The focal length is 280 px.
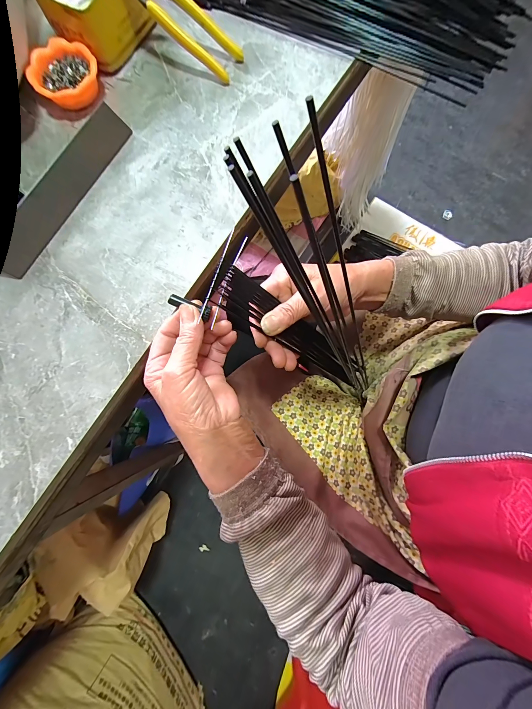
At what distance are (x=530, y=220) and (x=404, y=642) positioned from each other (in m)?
1.66

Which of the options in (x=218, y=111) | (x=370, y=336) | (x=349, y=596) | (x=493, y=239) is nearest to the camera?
(x=349, y=596)

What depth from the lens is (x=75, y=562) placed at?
0.59 meters

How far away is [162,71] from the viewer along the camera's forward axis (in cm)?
35.8

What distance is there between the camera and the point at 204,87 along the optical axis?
1.156 feet

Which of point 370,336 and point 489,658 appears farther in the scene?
point 370,336

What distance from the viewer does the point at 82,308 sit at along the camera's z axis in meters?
0.30

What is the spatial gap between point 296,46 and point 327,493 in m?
0.61

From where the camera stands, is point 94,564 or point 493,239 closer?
point 94,564

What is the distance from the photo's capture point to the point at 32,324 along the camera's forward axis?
293 mm

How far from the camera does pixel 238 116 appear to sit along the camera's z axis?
1.127ft

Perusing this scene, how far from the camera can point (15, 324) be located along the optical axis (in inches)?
11.54

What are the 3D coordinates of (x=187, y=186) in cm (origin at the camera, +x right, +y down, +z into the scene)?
(-9.1, -19.6, 32.4)

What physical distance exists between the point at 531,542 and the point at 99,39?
60.6 cm

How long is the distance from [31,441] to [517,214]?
1.77m

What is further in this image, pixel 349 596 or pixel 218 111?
pixel 218 111

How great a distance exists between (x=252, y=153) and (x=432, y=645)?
0.47 meters

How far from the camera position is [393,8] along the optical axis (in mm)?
355

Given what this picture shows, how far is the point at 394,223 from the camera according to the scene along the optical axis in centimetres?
116.9

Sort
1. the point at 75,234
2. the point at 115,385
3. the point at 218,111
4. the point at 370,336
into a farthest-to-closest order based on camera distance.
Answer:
the point at 370,336, the point at 218,111, the point at 75,234, the point at 115,385

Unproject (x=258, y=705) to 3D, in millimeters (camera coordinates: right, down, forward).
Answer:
(-26, 1133, 898)

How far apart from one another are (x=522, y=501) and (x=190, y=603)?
3.910ft

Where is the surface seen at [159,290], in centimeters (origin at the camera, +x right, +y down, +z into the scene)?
(-11.4, -6.9, 29.9)
